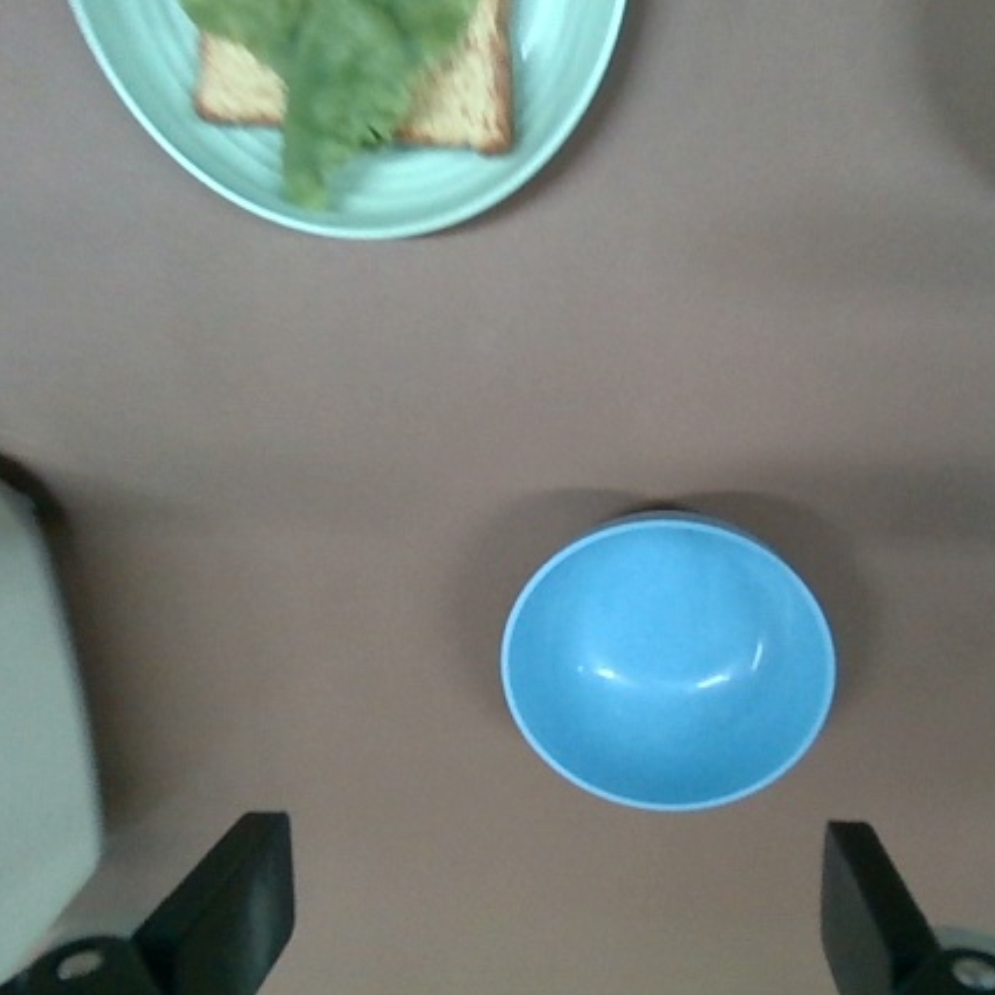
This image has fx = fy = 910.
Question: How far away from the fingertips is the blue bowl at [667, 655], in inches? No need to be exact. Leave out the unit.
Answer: 10

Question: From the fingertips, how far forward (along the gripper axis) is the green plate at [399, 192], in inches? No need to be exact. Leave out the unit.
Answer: 8

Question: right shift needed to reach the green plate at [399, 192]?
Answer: No

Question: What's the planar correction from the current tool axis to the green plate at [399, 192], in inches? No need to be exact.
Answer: left by 3; up by 7

